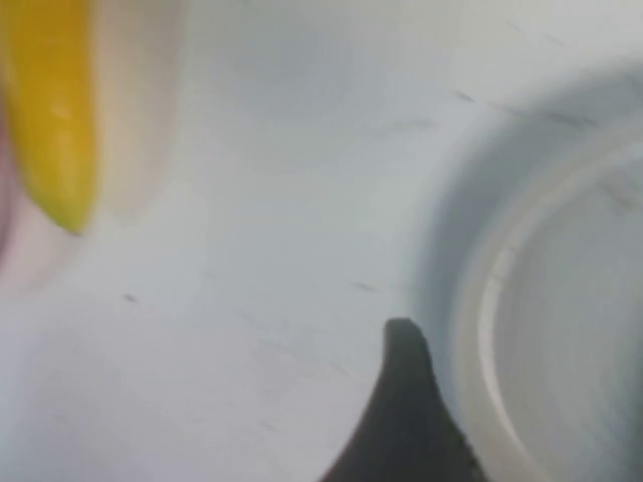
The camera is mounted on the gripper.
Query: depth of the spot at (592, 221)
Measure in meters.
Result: 0.247 m
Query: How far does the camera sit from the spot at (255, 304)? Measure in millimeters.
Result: 296 mm
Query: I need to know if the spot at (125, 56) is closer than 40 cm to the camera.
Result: yep
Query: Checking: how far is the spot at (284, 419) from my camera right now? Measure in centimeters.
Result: 30.4 cm
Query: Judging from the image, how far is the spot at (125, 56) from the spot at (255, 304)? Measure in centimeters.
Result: 13.3 cm
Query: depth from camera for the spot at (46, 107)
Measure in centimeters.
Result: 26.0 cm
